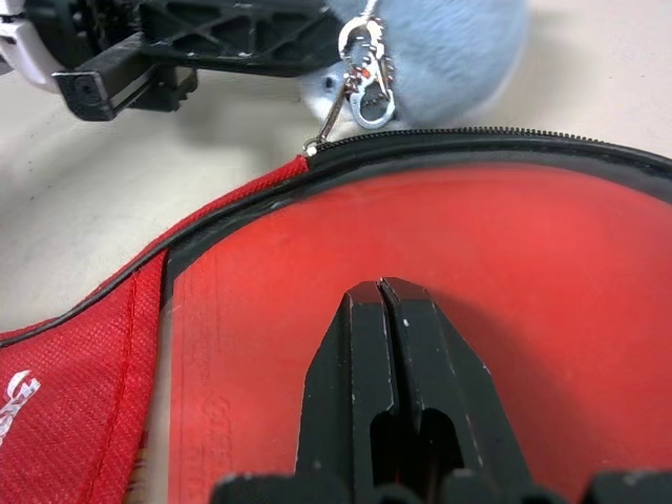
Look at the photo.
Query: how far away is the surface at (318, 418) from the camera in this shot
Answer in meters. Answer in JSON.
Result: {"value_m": 0.061}
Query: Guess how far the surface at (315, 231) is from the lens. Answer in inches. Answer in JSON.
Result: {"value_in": 4.8}
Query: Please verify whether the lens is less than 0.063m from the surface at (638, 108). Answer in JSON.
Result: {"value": false}
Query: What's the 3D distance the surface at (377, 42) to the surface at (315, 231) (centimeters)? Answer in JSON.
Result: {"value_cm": 5.5}
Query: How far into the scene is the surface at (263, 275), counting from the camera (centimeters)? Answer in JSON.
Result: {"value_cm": 11.7}
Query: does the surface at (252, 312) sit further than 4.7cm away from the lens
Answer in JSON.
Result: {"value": true}
